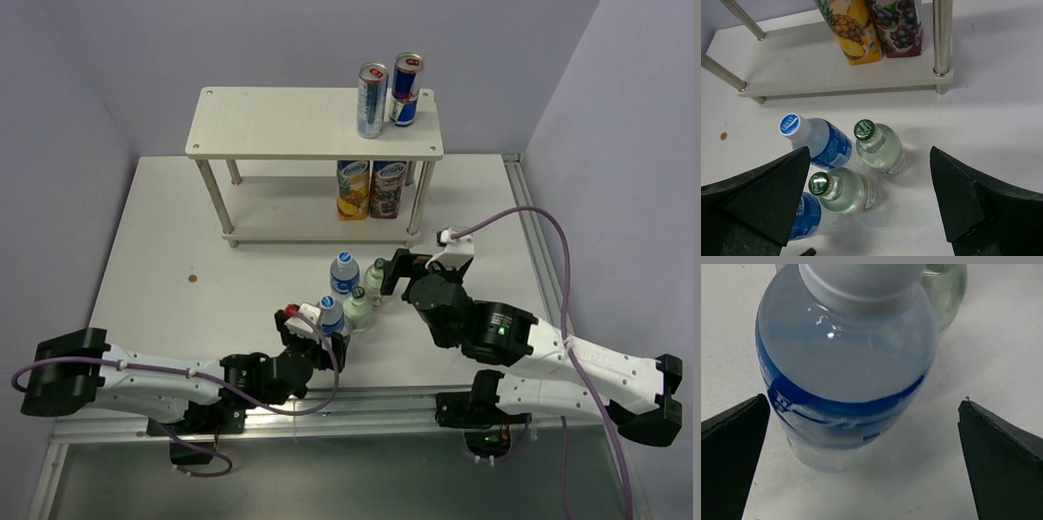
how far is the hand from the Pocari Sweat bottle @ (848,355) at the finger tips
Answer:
~0.062 metres
